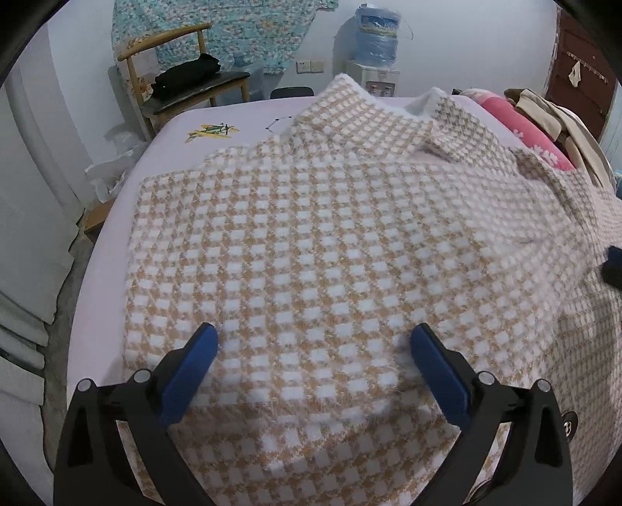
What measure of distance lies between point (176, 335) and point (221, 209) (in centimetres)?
8.3

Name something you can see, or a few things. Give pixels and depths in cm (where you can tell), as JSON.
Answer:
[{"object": "large tan-and-white checked fleece garment", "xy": [330, 241], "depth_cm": 13.7}, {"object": "wooden chair", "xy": [206, 85], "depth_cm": 63.1}, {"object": "pale lilac bed", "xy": [113, 249], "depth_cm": 15.6}, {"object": "water dispenser", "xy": [378, 42]}]

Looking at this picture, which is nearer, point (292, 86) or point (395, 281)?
point (395, 281)

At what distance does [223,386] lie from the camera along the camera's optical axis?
0.095 meters

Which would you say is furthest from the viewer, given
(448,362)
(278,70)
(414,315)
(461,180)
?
(278,70)

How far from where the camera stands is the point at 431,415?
0.085 meters

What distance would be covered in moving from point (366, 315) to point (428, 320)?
0.035 meters

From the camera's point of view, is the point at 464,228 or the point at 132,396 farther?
the point at 464,228

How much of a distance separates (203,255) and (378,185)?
0.125 m

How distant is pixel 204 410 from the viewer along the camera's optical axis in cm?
8.8

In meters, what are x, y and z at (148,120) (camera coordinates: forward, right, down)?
(0.743, -0.710, -0.627)

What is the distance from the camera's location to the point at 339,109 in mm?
192

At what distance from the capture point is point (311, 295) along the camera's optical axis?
0.391 feet

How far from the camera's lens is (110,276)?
0.142 metres

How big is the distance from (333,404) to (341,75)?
297mm

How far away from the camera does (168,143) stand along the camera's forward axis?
240 mm

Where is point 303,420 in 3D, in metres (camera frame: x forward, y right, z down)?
(0.088, -0.003, 0.069)

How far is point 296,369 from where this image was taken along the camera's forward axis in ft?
0.329
